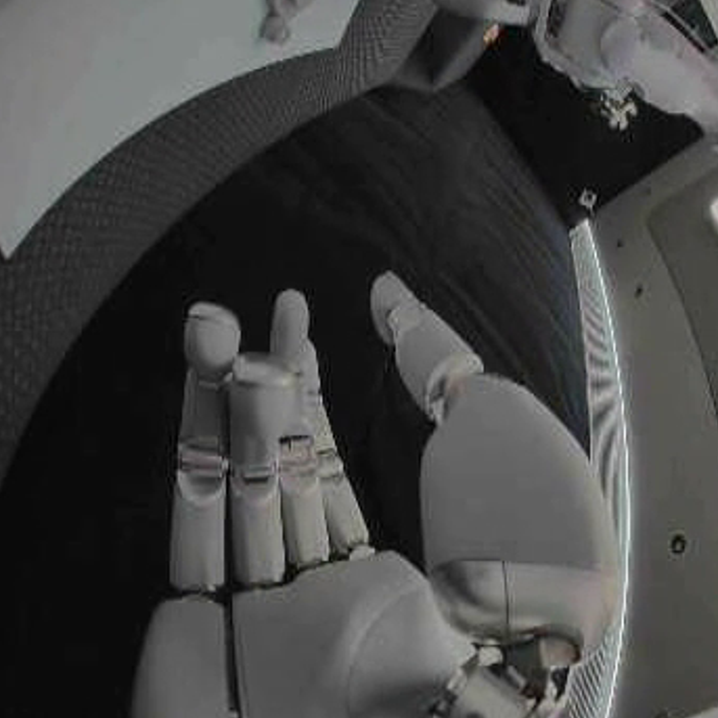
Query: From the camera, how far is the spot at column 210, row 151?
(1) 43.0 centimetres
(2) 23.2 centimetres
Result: 2
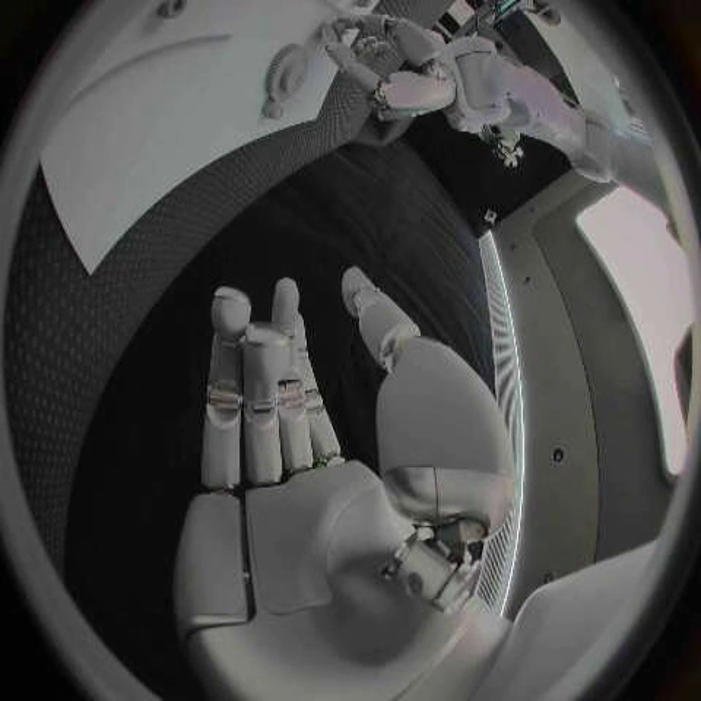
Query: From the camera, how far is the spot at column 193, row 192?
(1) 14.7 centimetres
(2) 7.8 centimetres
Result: 1
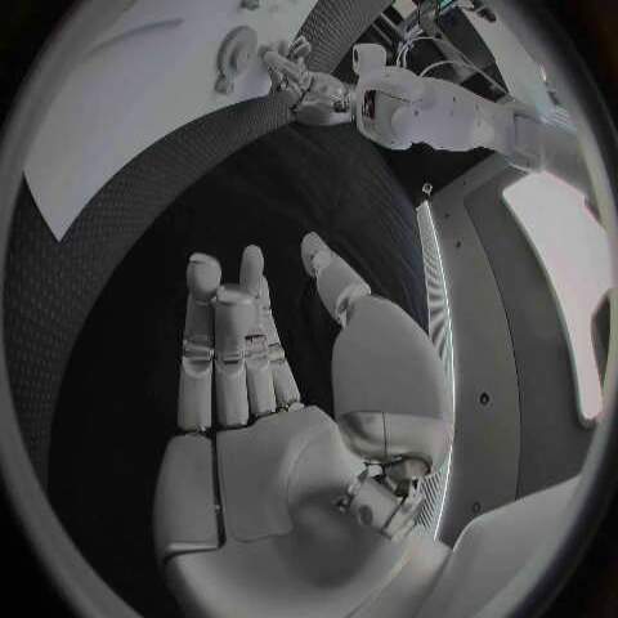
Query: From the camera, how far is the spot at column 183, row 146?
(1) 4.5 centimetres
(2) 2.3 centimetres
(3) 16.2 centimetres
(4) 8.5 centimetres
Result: 3
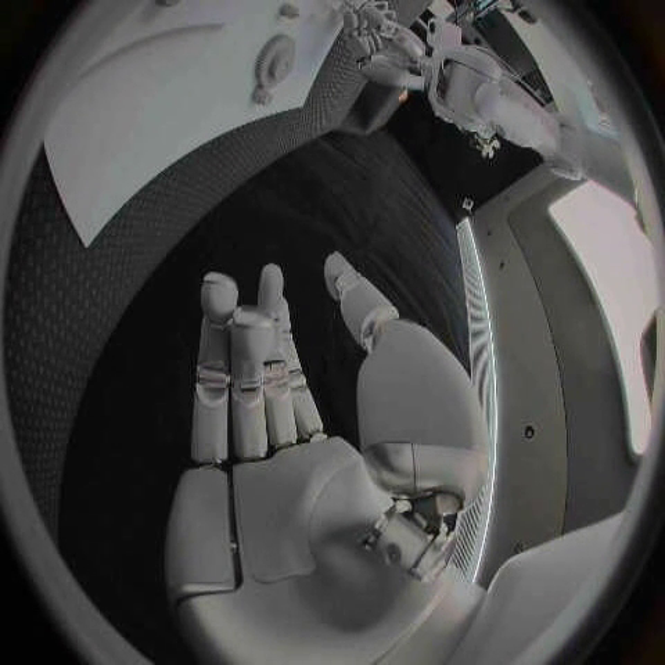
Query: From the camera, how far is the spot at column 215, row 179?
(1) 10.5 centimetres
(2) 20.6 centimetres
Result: 2
